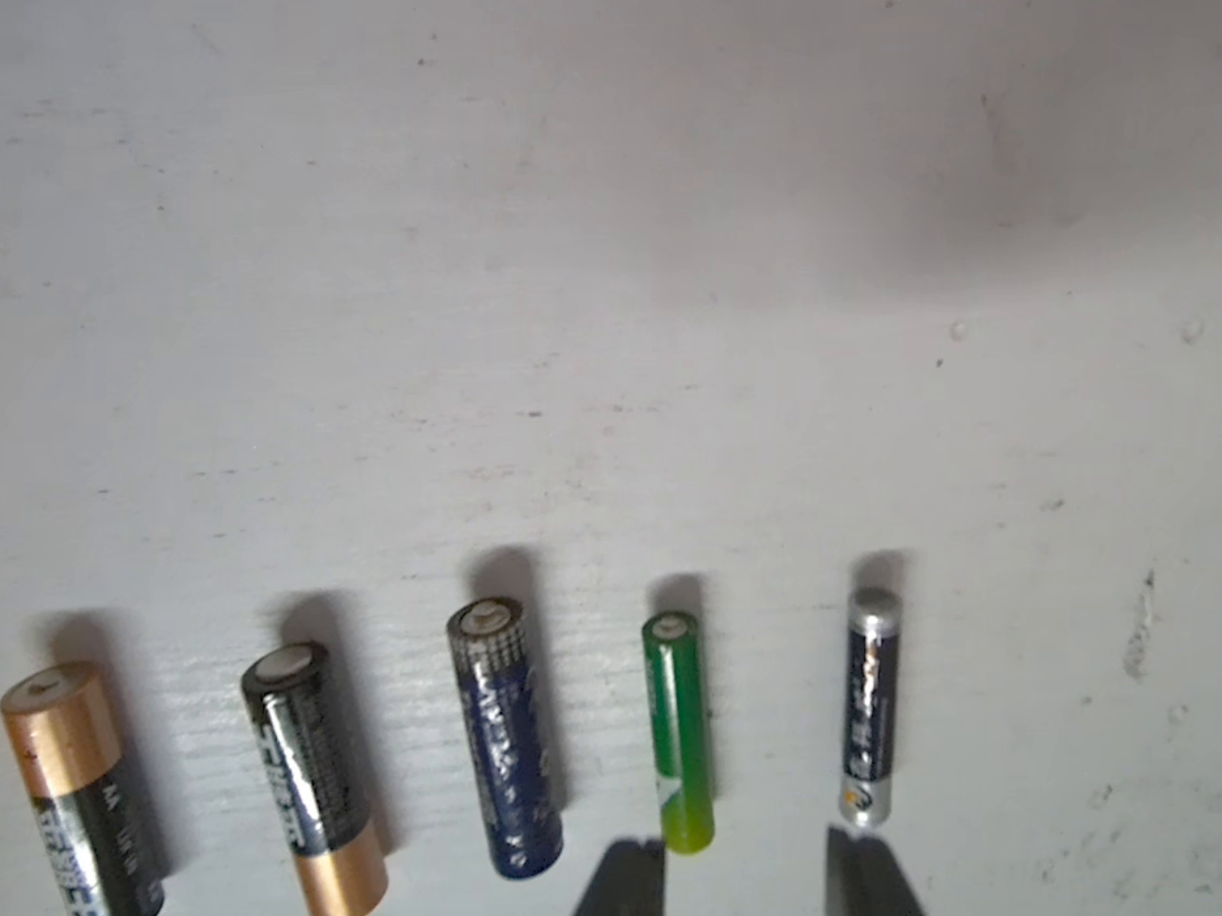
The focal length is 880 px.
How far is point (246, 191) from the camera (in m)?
0.136
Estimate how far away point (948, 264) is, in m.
0.144
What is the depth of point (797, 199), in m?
0.140
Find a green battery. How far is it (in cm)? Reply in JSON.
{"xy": [680, 745], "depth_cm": 15.7}
